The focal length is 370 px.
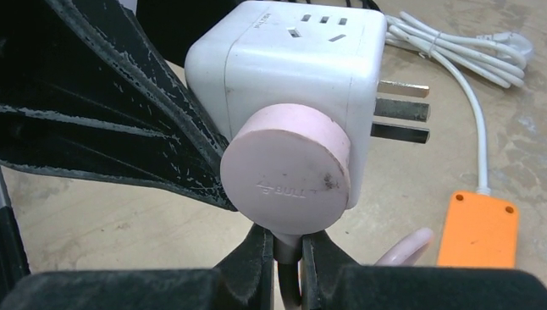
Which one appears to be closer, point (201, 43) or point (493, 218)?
point (201, 43)

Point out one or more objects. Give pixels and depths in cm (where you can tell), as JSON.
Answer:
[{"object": "bundled white cable", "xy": [470, 47]}, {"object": "round pink plug", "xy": [288, 165], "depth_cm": 9.6}, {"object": "orange socket", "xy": [478, 229], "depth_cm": 26.8}]

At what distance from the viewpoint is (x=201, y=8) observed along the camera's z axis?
0.504ft

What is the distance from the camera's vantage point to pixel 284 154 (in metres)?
0.095

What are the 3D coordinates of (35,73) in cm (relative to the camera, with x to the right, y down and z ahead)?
(-6.5, -2.2, 10.3)

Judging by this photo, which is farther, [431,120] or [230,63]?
[431,120]

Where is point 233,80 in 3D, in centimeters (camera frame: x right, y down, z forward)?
(-1.1, -2.1, 10.5)

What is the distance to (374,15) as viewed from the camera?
123mm

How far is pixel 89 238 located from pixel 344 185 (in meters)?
0.353

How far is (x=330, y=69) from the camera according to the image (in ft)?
0.323

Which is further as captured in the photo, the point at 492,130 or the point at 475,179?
the point at 492,130

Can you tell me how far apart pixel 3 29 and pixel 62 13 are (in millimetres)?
26

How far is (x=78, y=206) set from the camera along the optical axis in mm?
402

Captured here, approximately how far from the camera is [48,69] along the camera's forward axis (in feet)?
0.332

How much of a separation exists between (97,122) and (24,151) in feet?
0.095

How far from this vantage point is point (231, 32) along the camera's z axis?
11.2 cm

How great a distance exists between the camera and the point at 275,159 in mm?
96

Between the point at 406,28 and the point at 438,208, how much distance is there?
0.214 meters
